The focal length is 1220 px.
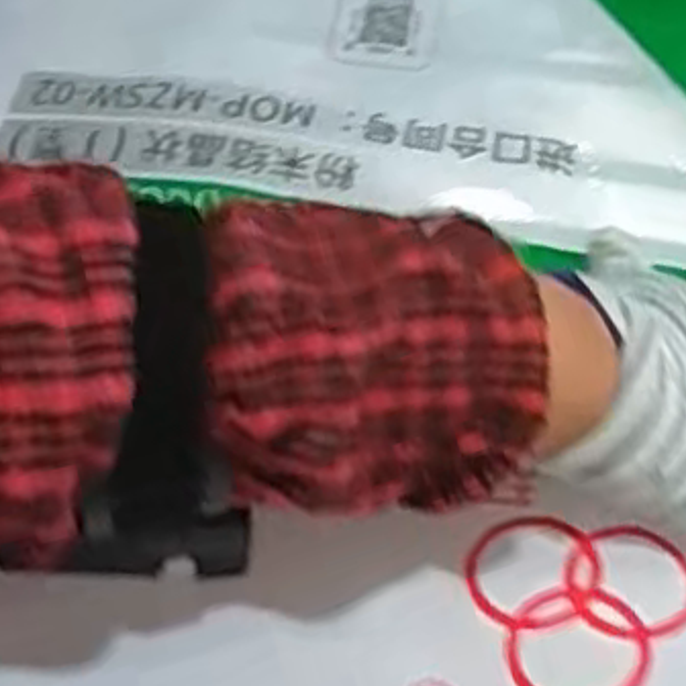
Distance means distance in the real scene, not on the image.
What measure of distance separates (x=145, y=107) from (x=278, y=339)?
0.256 m

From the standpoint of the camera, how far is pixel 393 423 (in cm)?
30.3

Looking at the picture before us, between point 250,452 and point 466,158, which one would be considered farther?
point 466,158

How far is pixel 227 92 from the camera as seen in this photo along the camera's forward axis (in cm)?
50.8

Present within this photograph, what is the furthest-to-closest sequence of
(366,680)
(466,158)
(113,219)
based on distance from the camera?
1. (466,158)
2. (366,680)
3. (113,219)

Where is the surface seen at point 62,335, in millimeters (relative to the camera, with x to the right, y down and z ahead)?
(-58, -2, 264)

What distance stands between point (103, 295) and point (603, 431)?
5.51 inches

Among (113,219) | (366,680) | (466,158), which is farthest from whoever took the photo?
(466,158)

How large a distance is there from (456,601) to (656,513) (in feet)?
0.205

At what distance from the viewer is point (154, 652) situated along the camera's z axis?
0.341 meters

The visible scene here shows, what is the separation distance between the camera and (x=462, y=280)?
0.303 meters

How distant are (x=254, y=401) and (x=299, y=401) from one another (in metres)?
0.010

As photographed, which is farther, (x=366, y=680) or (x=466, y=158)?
(x=466, y=158)

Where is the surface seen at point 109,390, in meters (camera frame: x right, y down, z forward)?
(-0.049, 0.010, 0.268)

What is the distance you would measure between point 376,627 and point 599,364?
0.321 feet

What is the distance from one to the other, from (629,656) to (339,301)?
0.130 metres

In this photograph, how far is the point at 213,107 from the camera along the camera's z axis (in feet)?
1.655

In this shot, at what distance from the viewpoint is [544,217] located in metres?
0.480

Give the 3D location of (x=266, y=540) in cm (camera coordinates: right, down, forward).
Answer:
(-2.2, 5.8, 37.5)

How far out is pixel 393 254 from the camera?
306mm

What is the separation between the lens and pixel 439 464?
317mm

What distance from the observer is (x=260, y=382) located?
0.926ft
